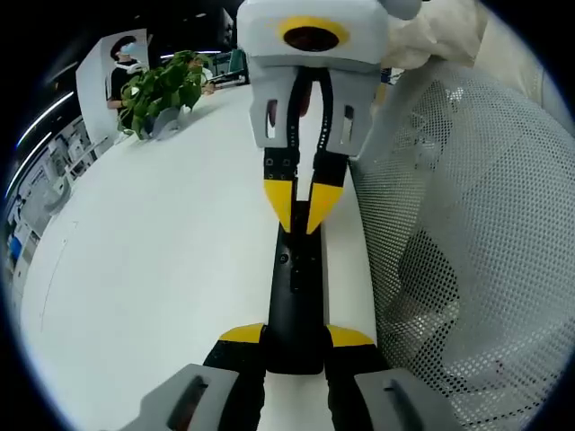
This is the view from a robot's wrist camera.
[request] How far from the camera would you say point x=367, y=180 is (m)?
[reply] About 0.206 m from the camera.
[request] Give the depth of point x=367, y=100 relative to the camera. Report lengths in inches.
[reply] Looks like 3.6 in.
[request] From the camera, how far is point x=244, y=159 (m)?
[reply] I'd estimate 0.268 m.
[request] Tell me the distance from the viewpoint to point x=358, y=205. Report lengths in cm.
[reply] The camera is 20.0 cm from point x=358, y=205.
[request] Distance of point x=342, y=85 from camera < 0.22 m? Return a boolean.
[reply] true
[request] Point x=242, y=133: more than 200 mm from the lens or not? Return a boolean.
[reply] true
